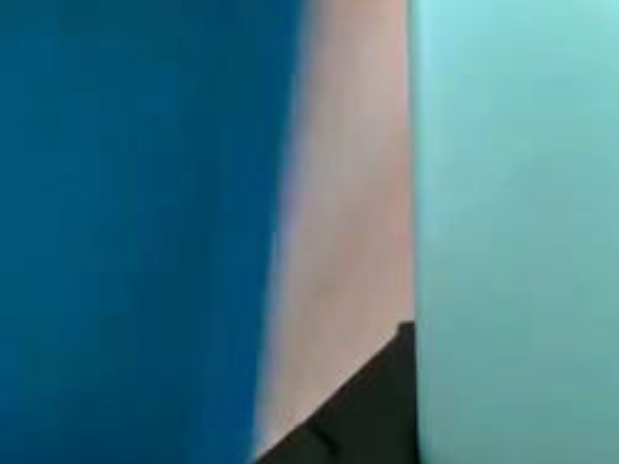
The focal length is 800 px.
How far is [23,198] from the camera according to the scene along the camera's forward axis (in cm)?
24.2

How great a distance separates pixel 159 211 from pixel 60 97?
4.1 cm

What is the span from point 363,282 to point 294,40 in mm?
78

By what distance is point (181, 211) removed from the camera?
24.7 cm

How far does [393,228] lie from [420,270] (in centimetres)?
18.5

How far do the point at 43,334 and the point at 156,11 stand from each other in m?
0.10

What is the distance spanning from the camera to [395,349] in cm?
9.6

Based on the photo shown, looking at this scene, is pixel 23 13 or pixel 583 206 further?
pixel 23 13

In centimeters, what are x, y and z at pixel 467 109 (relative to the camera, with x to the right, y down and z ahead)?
(1.4, -1.0, 6.7)

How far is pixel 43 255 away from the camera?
245 millimetres

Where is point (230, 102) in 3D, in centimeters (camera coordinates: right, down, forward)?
(-2.2, -3.8, 24.4)

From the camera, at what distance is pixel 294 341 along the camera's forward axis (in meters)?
0.26

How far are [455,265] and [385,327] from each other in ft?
0.63

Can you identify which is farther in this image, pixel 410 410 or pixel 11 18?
pixel 11 18

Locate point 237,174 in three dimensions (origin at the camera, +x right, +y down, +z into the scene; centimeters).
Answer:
(-2.0, -1.7, 24.7)

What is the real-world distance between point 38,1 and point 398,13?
0.333 feet

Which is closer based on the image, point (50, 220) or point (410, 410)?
point (410, 410)

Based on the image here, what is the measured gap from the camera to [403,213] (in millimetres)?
256

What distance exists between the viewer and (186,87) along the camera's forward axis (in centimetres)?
24.2

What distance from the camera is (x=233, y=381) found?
0.840 feet

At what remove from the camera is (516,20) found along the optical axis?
0.211 ft
